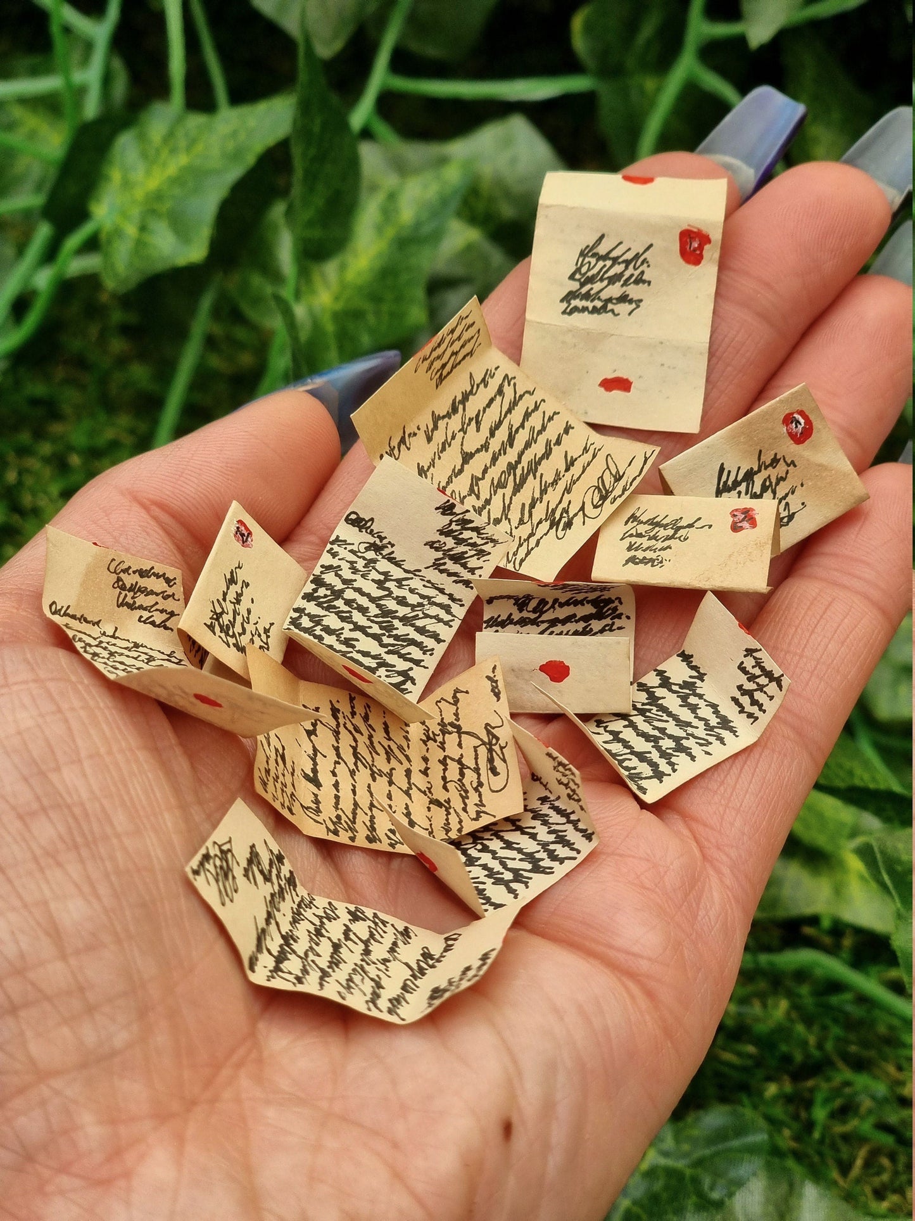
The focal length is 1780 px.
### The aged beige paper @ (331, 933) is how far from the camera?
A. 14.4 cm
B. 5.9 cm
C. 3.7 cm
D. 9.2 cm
A

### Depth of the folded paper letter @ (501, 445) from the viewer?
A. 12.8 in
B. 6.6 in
B

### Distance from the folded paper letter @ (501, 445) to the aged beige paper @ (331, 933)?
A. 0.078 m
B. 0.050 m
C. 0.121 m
B

